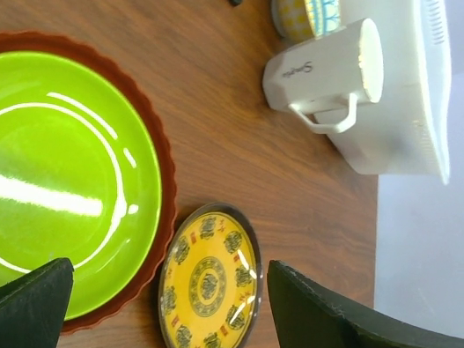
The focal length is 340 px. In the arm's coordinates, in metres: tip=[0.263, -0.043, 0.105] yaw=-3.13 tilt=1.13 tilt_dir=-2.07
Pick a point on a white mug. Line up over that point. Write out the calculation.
White mug: pixel (332, 71)
Where the gripper would land: (61, 255)
Offset right in the image ≈ 0.233 m
Offset up in the image ≈ 0.174 m
Image right, in the arm's axes = (cos(yaw), sin(yaw)) = (cos(-3.13), sin(-3.13)) = (-1.000, -0.012)
Image up, in the arm's axes = (-sin(yaw), cos(yaw)) = (0.012, -1.000)
Move = offset right * image right + offset up * image up = 0.233 * (-1.000, -0.012) + 0.174 * (0.012, -1.000) = (-0.231, -0.177) m
Goal = tip + move = (0.263, -0.043) + (-0.231, -0.177) = (0.032, -0.220) m
Length of the move = sqrt((-0.231)^2 + (-0.177)^2) = 0.291 m
Lined up to begin with (within 0.02 m)? 0.291 >= 0.02, so no
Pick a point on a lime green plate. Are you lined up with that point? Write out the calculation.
Lime green plate: pixel (30, 166)
Where the gripper would land: (61, 255)
Offset right in the image ≈ -0.023 m
Offset up in the image ≈ 0.052 m
Image right, in the arm's axes = (cos(yaw), sin(yaw)) = (cos(-3.13), sin(-3.13)) = (-1.000, -0.012)
Image up, in the arm's axes = (-sin(yaw), cos(yaw)) = (0.012, -1.000)
Move = offset right * image right + offset up * image up = -0.023 * (-1.000, -0.012) + 0.052 * (0.012, -1.000) = (0.024, -0.052) m
Goal = tip + move = (0.263, -0.043) + (0.024, -0.052) = (0.287, -0.095) m
Length of the move = sqrt(0.024^2 + (-0.052)^2) = 0.057 m
Lined up (within 0.02 m)? 0.057 >= 0.02, so no
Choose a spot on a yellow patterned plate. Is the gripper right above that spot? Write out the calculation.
Yellow patterned plate: pixel (210, 290)
Where the gripper would land: (61, 255)
Offset right in the image ≈ 0.149 m
Offset up in the image ≈ -0.039 m
Image right, in the arm's axes = (cos(yaw), sin(yaw)) = (cos(-3.13), sin(-3.13)) = (-1.000, -0.012)
Image up, in the arm's axes = (-sin(yaw), cos(yaw)) = (0.012, -1.000)
Move = offset right * image right + offset up * image up = 0.149 * (-1.000, -0.012) + (-0.039) * (0.012, -1.000) = (-0.149, 0.037) m
Goal = tip + move = (0.263, -0.043) + (-0.149, 0.037) = (0.114, -0.006) m
Length of the move = sqrt((-0.149)^2 + 0.037^2) = 0.154 m
Lined up (within 0.02 m)? 0.154 >= 0.02, so no
